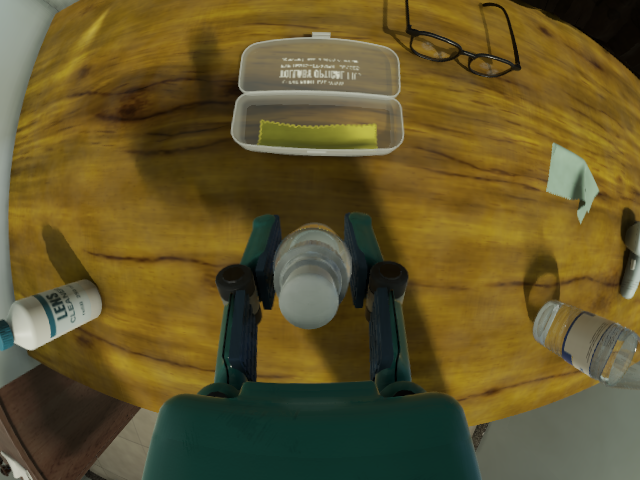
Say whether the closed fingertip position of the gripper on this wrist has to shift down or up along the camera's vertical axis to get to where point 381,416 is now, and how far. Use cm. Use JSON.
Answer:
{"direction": "down", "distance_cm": 3.1}

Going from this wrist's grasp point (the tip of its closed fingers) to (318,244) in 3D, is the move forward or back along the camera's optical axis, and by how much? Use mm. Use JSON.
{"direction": "back", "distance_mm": 43}

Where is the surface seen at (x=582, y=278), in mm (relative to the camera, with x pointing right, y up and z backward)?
(380, -56, -271)

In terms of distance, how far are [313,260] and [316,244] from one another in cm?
1.0

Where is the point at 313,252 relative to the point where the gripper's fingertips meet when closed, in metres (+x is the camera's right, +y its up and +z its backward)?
(0.001, 0.000, 0.045)

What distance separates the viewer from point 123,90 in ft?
0.804

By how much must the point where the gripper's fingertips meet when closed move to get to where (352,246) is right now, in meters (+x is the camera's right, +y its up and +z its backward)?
(0.018, 0.002, 0.016)

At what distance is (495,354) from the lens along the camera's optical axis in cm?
27.8

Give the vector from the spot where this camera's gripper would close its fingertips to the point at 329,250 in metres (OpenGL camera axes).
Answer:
(0.007, 0.001, 0.044)

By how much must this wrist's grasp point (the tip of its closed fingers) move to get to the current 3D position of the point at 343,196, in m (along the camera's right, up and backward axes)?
(0.026, 0.046, -0.124)

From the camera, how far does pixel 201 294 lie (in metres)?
0.267

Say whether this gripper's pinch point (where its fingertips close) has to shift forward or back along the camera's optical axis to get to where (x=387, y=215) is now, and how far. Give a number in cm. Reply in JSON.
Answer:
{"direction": "forward", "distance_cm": 12.5}

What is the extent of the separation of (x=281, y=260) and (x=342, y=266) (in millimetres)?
21

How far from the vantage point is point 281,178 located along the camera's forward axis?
258 mm

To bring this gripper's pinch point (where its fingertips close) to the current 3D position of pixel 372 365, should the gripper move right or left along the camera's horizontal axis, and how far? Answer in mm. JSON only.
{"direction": "right", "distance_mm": 21}

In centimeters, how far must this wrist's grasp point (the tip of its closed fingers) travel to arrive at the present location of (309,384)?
8.3

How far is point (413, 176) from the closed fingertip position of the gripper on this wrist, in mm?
169

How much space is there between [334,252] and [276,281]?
0.87 inches

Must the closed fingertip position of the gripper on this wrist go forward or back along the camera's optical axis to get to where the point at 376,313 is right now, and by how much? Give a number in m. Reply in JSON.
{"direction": "back", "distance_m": 0.047}

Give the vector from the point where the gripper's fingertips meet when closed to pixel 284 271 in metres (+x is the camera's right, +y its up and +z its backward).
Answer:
(-0.008, -0.006, 0.046)
